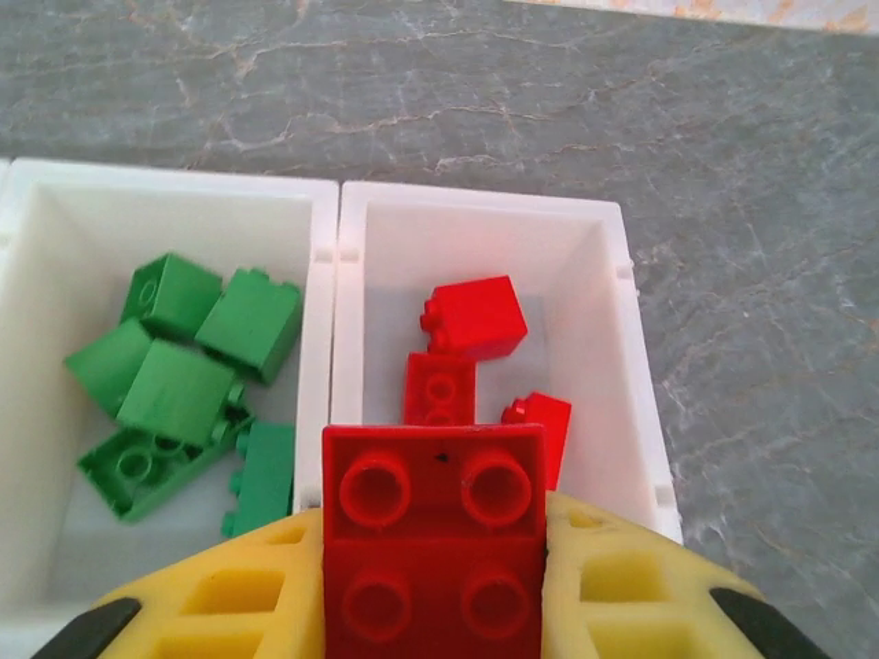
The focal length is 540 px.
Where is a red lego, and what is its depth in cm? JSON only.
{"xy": [471, 319], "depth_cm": 25.1}
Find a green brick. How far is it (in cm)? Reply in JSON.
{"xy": [105, 367], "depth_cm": 22.0}
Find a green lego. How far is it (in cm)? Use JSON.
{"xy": [252, 328], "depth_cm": 23.4}
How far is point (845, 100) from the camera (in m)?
0.41
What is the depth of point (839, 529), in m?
0.28
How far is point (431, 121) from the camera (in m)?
0.34
